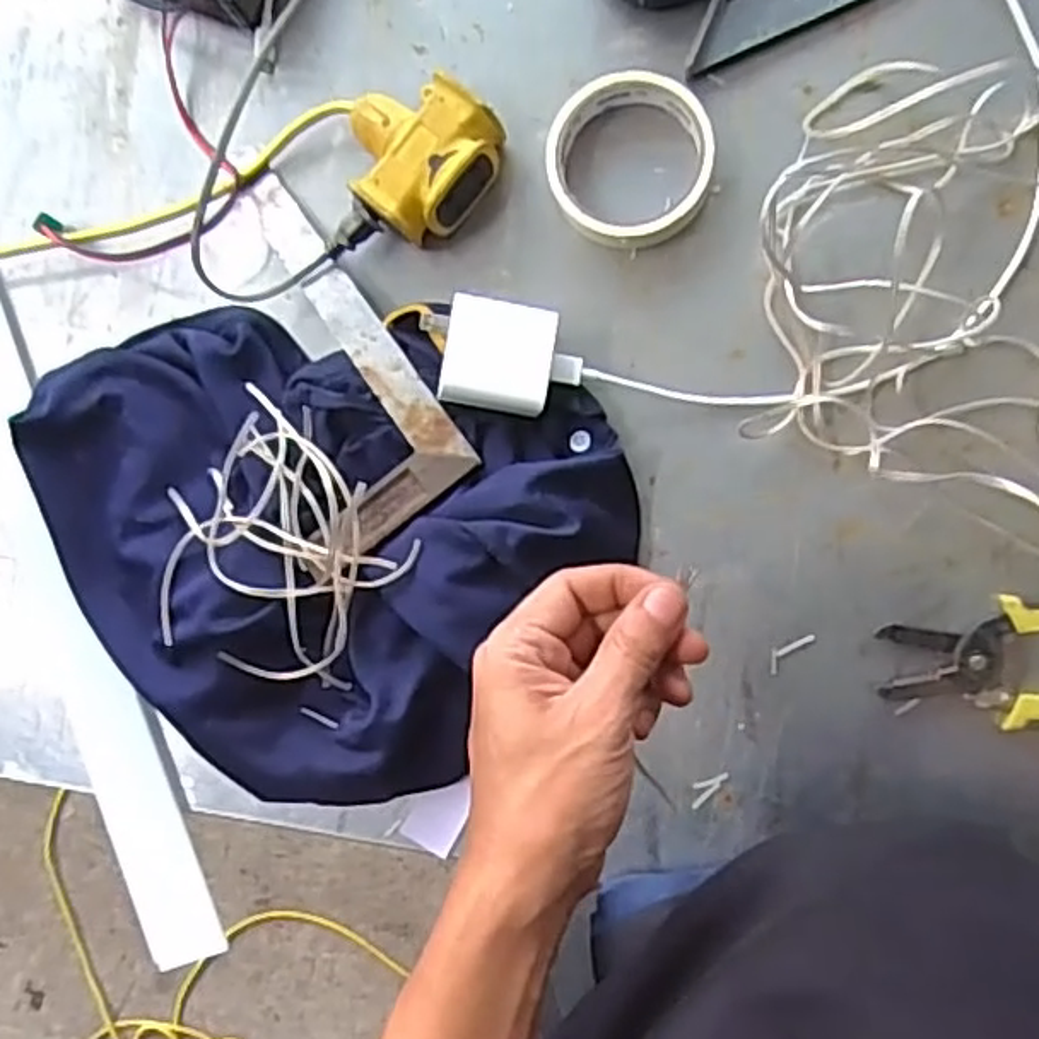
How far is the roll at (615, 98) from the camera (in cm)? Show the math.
Edge pixels: (629, 69), (629, 248)
Actual size ≈ 10.0 cm
Size in pixels = 248 − 69 = 179 px
Focal length ≈ 980 px
Distance from the camera = focal length × actual size / size in pixels = 980 × 10.0 / 179 = 54.7 cm
